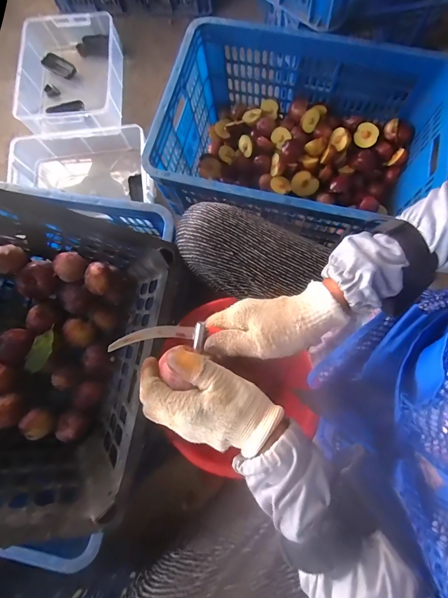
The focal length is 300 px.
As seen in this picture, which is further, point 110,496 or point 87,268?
point 87,268

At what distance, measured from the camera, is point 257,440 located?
0.848 ft

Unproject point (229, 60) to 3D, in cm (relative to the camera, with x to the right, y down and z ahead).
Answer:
(1.4, -54.1, 64.6)

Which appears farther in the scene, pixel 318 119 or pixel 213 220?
pixel 318 119

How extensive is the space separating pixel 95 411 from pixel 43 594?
34.0 cm

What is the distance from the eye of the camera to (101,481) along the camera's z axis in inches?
16.53

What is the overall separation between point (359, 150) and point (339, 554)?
0.72 metres

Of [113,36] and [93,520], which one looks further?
[113,36]

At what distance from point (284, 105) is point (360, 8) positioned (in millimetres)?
233

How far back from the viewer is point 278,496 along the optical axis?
24.4cm

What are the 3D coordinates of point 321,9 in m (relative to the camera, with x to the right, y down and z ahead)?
(0.189, -0.557, 0.529)

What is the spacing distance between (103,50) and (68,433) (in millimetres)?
1088

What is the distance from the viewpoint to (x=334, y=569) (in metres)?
0.23

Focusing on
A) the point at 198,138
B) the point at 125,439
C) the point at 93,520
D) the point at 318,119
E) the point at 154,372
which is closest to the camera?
the point at 154,372

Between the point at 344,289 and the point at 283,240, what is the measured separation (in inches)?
5.10

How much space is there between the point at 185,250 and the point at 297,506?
0.29 m

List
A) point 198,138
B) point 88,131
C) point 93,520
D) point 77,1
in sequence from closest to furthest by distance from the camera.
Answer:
point 93,520 → point 198,138 → point 88,131 → point 77,1

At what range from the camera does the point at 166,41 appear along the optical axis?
38.45 inches

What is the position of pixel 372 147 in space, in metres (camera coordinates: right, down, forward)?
(0.347, -0.355, 0.659)

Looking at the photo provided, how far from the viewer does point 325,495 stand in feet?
0.83

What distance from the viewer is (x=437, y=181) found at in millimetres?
514

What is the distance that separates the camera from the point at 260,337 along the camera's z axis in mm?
274

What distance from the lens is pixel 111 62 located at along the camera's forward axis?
867 mm
